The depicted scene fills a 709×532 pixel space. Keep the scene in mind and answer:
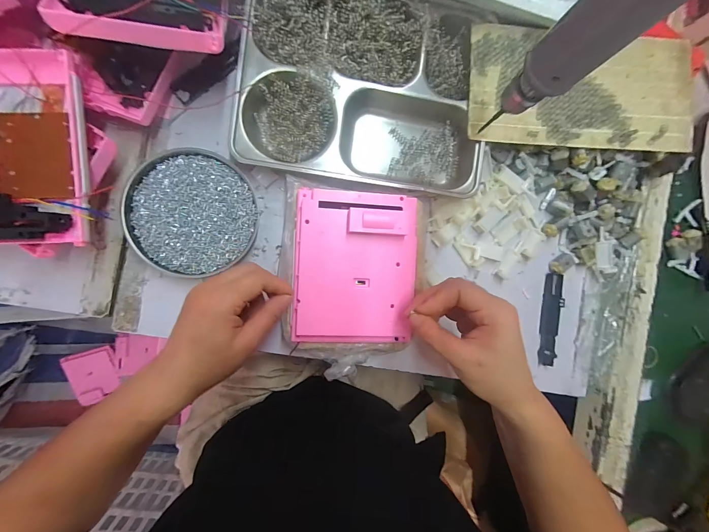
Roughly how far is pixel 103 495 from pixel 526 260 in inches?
19.71

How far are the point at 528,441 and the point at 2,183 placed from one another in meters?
0.514

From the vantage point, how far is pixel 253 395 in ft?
1.354

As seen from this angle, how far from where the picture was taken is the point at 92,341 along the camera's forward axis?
97.8 cm

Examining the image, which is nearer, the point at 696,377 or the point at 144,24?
the point at 144,24

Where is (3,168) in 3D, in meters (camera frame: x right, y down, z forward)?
(-0.309, -0.086, 0.267)

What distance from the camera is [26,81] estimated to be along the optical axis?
260 mm

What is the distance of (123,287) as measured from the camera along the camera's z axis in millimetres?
339

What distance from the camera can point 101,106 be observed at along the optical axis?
0.953 feet

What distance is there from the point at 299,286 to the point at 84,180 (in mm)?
213

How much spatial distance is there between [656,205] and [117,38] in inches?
24.80

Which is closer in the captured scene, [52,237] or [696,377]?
[52,237]

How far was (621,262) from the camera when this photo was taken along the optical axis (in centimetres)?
40.7

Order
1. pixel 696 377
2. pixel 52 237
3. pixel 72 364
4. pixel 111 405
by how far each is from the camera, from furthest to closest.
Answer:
1. pixel 72 364
2. pixel 696 377
3. pixel 52 237
4. pixel 111 405

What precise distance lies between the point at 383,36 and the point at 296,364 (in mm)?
419

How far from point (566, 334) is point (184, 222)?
0.489 meters

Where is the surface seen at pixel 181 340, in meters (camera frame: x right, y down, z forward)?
(-0.138, 0.059, 0.242)

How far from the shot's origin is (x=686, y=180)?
1.388 ft

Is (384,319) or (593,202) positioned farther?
(593,202)

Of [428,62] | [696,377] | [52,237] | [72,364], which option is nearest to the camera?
[52,237]

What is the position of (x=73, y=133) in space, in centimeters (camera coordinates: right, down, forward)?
(-24.1, -11.4, 26.1)

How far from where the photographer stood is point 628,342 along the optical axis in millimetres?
406

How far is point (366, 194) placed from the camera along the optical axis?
12.48 inches
